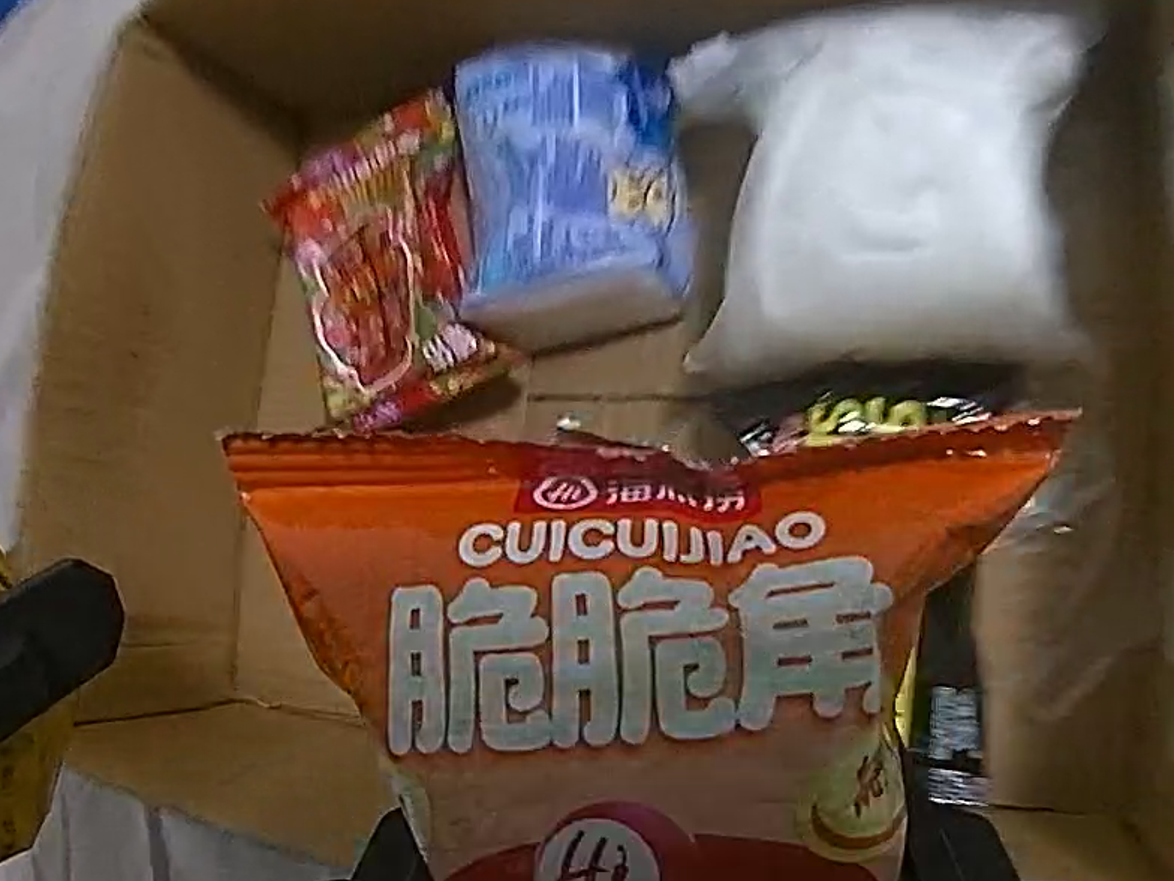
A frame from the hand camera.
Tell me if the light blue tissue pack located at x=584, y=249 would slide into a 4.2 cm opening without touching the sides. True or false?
false
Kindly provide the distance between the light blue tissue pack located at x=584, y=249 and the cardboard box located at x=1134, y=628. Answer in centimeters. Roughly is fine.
19 cm
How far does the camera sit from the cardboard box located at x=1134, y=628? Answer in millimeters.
233 mm
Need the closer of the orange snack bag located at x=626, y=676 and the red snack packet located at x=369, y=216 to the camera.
the orange snack bag
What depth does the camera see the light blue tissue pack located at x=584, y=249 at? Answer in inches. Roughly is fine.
10 in
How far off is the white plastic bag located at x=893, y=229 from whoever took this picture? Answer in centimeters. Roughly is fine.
19 cm
